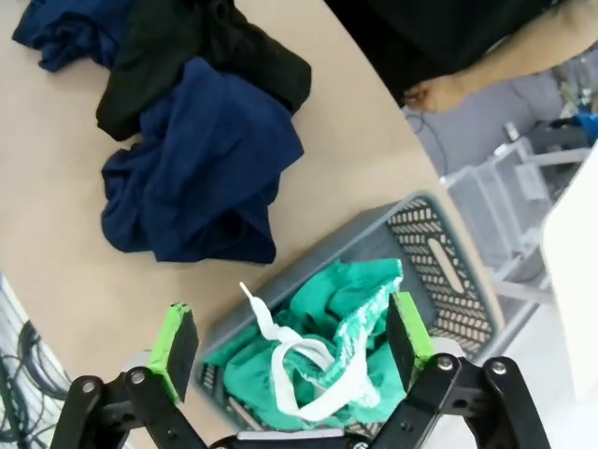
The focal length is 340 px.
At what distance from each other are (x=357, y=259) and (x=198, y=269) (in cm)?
20.3

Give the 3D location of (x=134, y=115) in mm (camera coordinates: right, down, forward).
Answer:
(-159, -112, 290)

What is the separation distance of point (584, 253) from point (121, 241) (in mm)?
896

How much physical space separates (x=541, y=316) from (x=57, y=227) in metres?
2.15

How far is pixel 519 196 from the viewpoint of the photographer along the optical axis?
158.1 cm

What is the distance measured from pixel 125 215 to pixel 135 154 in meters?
0.06

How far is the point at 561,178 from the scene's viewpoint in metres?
1.56

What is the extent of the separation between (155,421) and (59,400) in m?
0.62

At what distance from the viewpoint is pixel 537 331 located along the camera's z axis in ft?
4.94

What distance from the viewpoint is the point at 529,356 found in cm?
140.3

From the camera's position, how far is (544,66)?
0.40m

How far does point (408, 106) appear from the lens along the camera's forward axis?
26.65 inches

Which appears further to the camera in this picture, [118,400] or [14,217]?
[14,217]

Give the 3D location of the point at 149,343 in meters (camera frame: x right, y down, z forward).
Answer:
(-0.187, 0.140, 0.384)

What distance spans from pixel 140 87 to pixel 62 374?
515 millimetres

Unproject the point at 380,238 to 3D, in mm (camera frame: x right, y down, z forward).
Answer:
(110, 8, 452)

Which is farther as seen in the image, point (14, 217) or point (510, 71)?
point (510, 71)

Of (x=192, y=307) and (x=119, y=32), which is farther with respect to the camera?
(x=192, y=307)

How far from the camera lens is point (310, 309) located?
0.910 ft

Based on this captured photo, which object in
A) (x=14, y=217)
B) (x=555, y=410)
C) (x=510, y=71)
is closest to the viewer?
(x=14, y=217)

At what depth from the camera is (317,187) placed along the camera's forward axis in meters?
0.43

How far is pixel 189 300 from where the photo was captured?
1.298 feet

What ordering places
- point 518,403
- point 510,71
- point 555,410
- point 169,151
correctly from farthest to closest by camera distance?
point 555,410 > point 510,71 > point 169,151 > point 518,403
